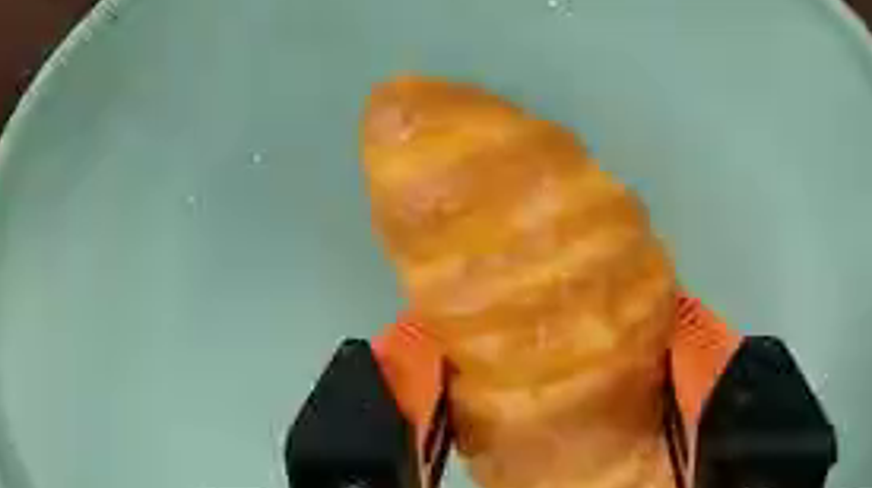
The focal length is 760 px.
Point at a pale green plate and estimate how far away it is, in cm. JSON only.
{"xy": [166, 270], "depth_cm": 19.5}
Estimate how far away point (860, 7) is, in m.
0.203
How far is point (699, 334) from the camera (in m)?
0.165
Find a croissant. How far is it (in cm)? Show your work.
Position in the image: (534, 270)
Endpoints: (447, 357), (673, 273)
Size in pixels = √((673 − 447)² + (357 − 273)²) = 241 px
True size ≈ 5.1 cm
Distance from the camera = focal length × true size ÷ size in pixels = 760 × 5.1 ÷ 241 = 16.1 cm
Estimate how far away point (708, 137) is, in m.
0.196
